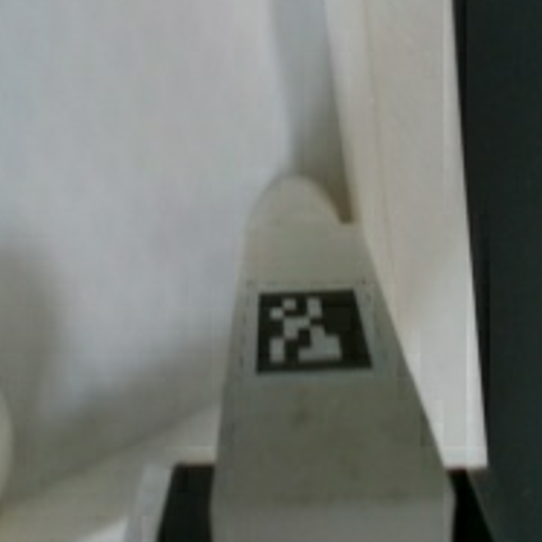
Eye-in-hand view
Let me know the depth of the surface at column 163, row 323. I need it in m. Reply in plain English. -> Around 0.153m.
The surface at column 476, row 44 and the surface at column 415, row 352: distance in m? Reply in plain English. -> My estimate is 0.059m.
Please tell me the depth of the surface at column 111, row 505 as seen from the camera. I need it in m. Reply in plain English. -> Somewhere near 0.143m.
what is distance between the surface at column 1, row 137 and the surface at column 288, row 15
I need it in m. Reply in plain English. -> That's roughly 0.089m.
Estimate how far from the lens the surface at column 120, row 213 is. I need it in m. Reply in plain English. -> Looks like 0.146m.
